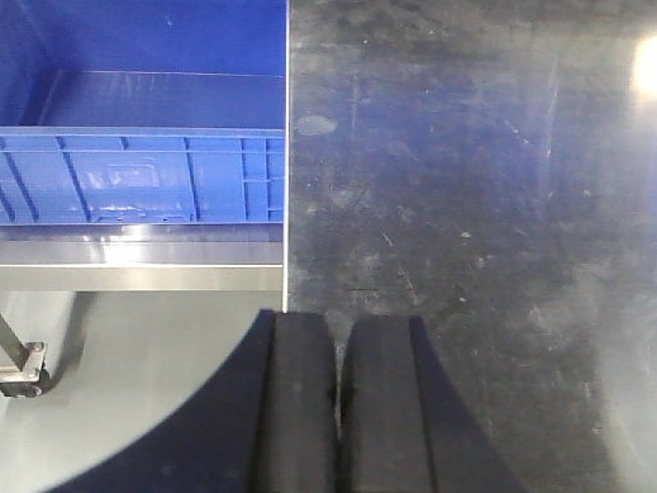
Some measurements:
Where in the image do you see any table, and how far from the camera (in millimeters)? Answer: 503,195, 336 mm
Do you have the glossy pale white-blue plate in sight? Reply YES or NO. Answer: NO
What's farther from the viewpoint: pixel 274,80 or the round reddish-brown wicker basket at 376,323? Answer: not in this picture
How far is pixel 190,456 from where the picture was taken? Answer: 76 mm
